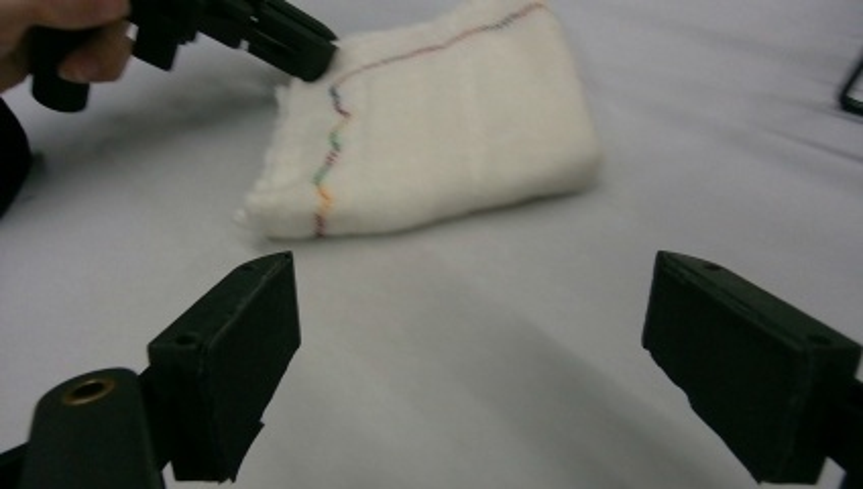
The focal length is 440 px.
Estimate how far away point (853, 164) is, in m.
0.160
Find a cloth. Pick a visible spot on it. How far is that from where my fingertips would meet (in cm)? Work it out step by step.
Where the fingertips would meet: pixel (465, 270), depth ~ 11.2 cm
Cloth: pixel (438, 129), depth ~ 18.4 cm
Ahead = object depth - fingertip depth = 18.4 - 11.2 = 7.2 cm
Right of the fingertips ~ -0.6 cm
Down from the fingertips ~ -5.4 cm
Straight-line distance = sqrt(ahead**2 + right**2 + down**2) = sqrt(7.2**2 + (-0.6)**2 + (-5.4)**2) = 9.0 cm
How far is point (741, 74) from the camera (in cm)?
19.7
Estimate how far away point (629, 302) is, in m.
0.145
